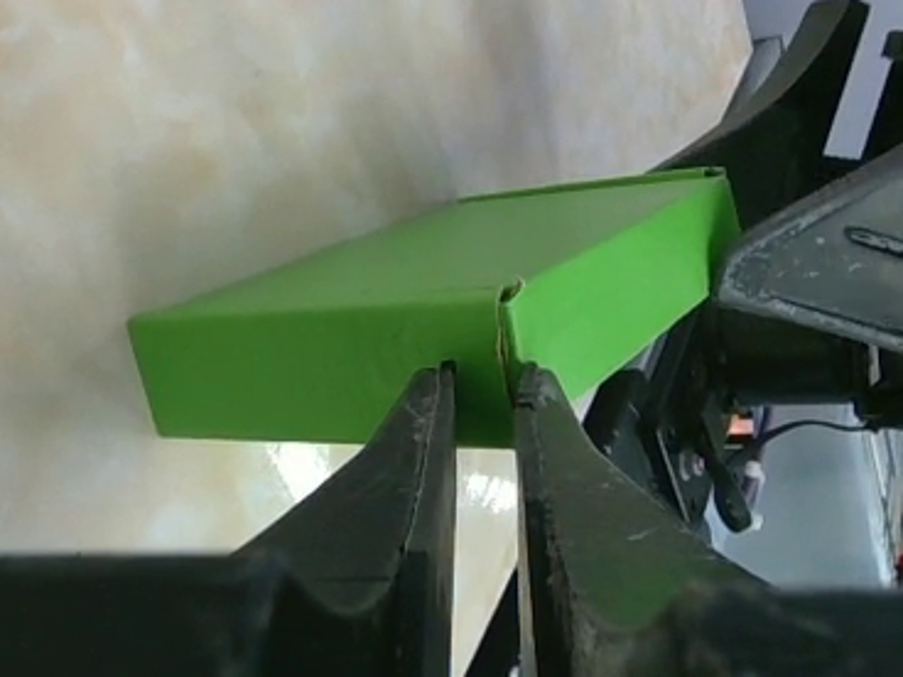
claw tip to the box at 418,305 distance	17 millimeters.
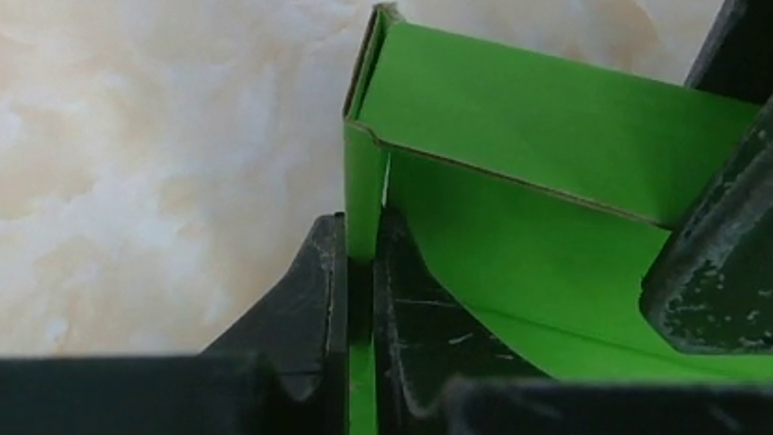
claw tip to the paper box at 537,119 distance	59 millimeters.
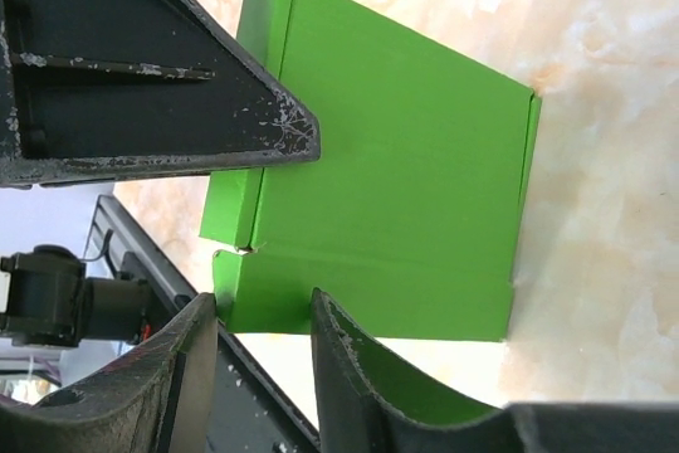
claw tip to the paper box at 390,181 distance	58 millimeters.
